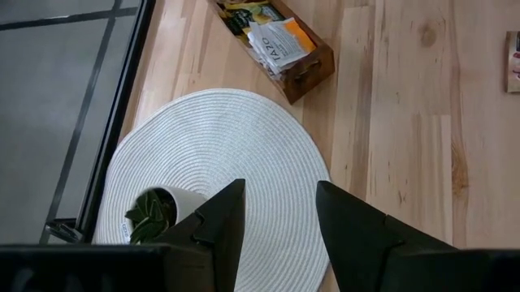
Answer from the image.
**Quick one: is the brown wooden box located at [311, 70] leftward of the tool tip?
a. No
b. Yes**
a

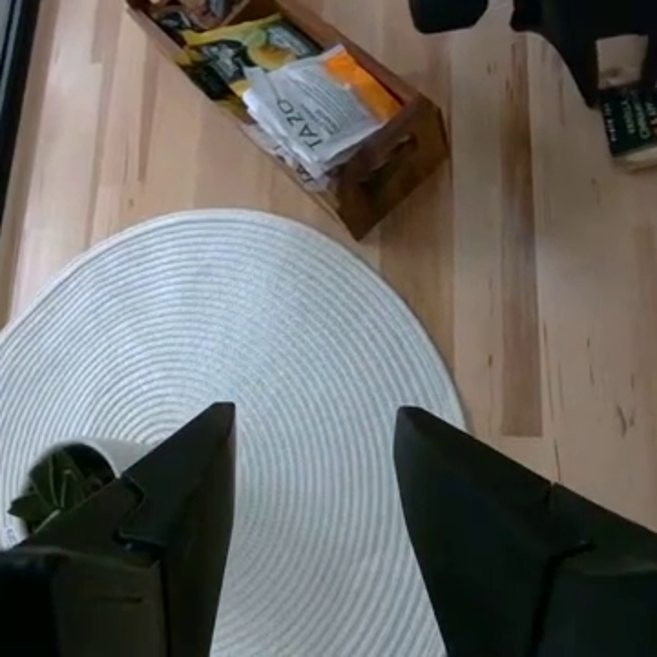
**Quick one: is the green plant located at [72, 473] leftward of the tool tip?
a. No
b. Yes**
b

